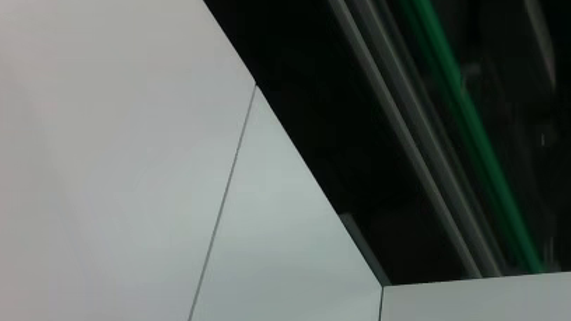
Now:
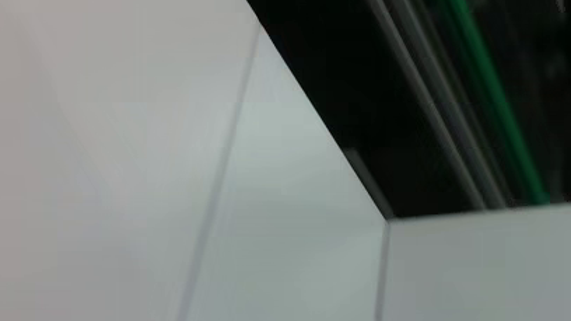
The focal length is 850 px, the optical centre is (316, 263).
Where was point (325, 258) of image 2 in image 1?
out of view
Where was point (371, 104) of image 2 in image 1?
[366, 170]
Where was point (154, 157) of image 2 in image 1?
[149, 219]
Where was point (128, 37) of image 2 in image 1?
[125, 100]
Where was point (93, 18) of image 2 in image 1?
[91, 81]
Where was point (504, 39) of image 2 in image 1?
[497, 109]
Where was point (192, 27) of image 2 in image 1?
[190, 91]
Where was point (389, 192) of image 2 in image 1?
[384, 258]
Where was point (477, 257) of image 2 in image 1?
out of view
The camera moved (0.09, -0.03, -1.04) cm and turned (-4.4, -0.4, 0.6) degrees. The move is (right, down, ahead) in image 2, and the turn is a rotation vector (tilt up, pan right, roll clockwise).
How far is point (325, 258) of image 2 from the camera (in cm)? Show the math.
Match in image 1: out of view, so can't triangulate
Depth by eye: about 99.3 cm
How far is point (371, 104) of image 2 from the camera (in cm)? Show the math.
Match in image 1: (366, 170)
Lens distortion: small
With the camera's turn undone = (366, 170) rotated by (4.4, 0.4, -0.6) degrees = (371, 103)
Shift in y = 103 - 104 = -1 px, too small to triangulate
Depth by eye: about 232.2 cm
